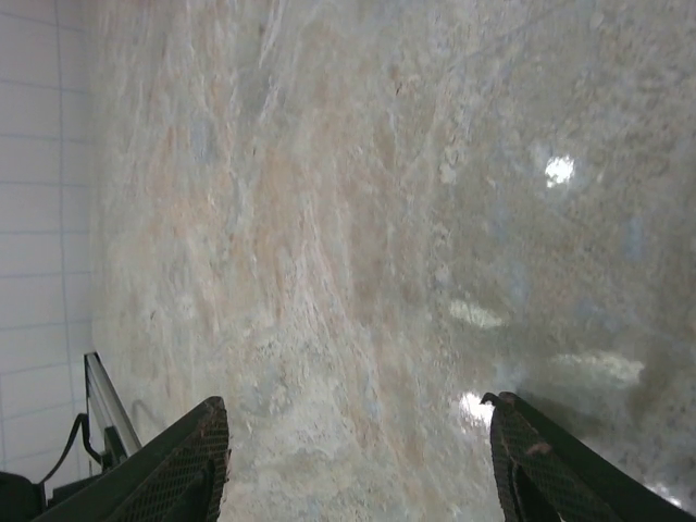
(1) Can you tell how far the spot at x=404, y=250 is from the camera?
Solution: 119 mm
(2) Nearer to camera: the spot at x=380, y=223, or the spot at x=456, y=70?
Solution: the spot at x=456, y=70
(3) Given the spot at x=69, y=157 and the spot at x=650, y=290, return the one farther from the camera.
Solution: the spot at x=69, y=157
